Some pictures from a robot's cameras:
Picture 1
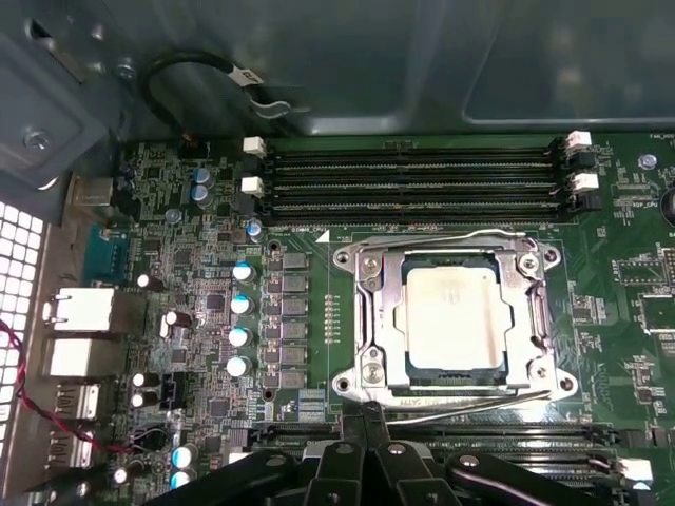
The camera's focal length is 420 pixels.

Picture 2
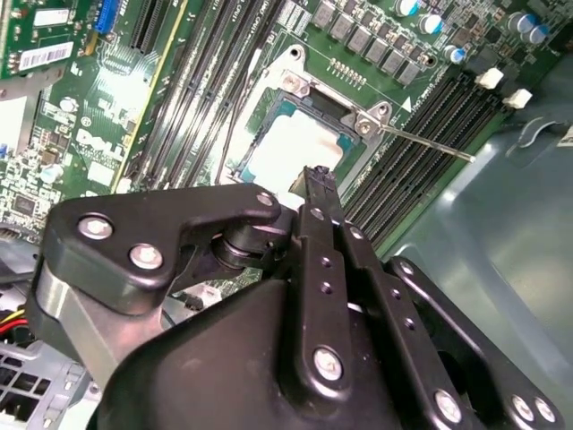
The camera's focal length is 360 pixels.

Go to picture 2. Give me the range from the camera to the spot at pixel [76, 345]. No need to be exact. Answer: 7 centimetres
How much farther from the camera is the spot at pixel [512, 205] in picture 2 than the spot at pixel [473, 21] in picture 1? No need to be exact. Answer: 3 centimetres
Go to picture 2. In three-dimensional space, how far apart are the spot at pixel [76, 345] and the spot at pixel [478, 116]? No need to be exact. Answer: 21 centimetres
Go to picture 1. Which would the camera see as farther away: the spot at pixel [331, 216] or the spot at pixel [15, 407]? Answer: The spot at pixel [331, 216]
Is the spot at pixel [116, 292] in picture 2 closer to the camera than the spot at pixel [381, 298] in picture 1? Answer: Yes
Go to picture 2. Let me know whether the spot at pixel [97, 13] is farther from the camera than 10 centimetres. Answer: Yes
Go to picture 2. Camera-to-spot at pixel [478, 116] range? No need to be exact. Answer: 19 centimetres
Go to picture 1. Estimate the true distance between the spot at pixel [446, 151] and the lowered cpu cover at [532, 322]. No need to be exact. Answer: 9 centimetres
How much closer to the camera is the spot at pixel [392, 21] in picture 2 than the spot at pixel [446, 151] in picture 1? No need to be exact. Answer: 3 centimetres
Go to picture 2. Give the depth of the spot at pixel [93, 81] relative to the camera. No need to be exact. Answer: 18 centimetres
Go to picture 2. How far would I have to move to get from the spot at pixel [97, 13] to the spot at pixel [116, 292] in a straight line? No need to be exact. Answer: 15 centimetres
